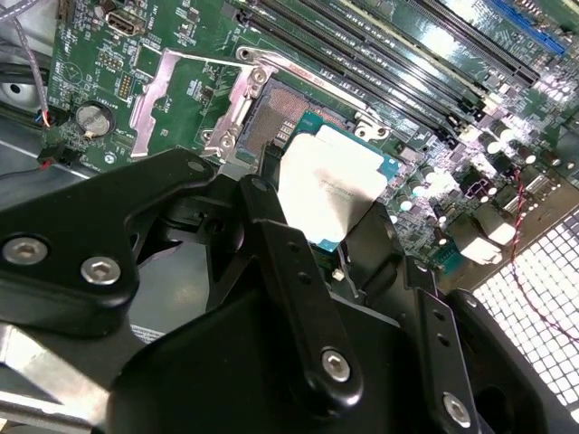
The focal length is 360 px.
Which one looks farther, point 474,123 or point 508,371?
point 474,123

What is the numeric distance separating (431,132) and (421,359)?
177mm

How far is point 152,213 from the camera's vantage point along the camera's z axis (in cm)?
9.0

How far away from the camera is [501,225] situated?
233mm

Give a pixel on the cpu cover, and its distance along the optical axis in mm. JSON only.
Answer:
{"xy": [148, 104], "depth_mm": 161}

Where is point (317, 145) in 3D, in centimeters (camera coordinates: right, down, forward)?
(1.1, -2.7, 13.9)

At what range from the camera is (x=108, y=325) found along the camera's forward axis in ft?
0.20

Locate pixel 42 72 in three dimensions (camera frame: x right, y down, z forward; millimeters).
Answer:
(-153, -88, 220)

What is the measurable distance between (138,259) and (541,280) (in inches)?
9.03

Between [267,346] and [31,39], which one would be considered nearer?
[267,346]

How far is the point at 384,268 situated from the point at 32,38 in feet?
0.79

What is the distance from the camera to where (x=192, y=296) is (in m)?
0.22

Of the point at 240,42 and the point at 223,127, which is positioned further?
the point at 223,127

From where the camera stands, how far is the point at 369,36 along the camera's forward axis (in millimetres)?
188

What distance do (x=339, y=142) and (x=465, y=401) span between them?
0.10 metres

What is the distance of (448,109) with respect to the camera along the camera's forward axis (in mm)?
211

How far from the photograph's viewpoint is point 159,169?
0.10 meters

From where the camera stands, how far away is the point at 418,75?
7.92 inches
